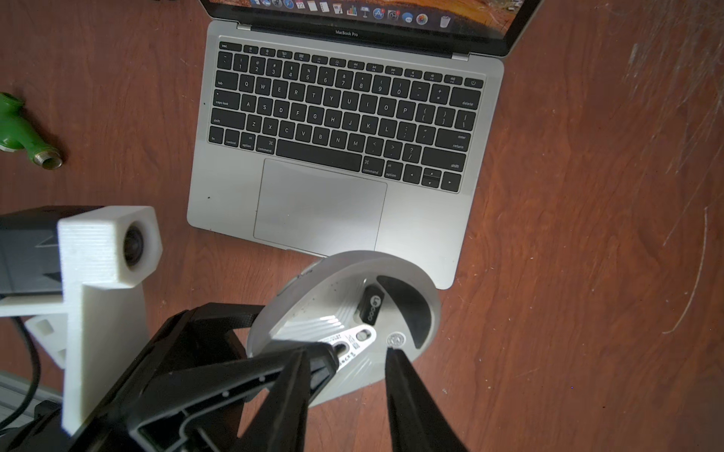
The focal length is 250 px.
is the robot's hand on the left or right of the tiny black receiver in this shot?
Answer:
left
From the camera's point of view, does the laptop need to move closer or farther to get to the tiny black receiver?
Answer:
closer
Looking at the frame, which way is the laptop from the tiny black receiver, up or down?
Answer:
up
